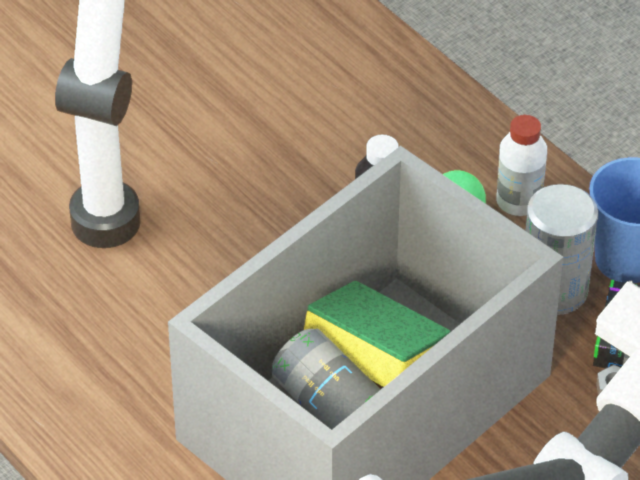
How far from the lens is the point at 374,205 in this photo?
234.7 cm

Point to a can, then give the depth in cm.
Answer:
[567,236], 234.5 cm

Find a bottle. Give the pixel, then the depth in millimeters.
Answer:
(521,165), 2468 millimeters

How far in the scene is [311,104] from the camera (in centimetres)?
262.7

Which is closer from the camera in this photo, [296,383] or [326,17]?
[296,383]

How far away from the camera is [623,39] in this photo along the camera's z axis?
12.758ft

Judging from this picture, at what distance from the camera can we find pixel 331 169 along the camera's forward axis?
2.564 m

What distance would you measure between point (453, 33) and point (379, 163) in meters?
1.589

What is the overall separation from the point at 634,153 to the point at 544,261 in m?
1.502

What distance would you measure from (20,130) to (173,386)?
447 mm

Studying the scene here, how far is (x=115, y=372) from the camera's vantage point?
2386 mm

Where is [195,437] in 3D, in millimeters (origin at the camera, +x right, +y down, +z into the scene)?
(-114, 181, 2299)

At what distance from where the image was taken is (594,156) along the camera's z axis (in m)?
3.721

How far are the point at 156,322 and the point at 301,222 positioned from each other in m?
0.222

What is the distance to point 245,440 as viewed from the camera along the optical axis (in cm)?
222.7

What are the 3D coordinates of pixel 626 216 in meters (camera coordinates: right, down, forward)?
(0.303, -0.023, 2.484)

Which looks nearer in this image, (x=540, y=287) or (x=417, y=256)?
(x=540, y=287)

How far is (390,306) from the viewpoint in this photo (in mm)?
2321

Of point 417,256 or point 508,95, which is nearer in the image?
point 417,256
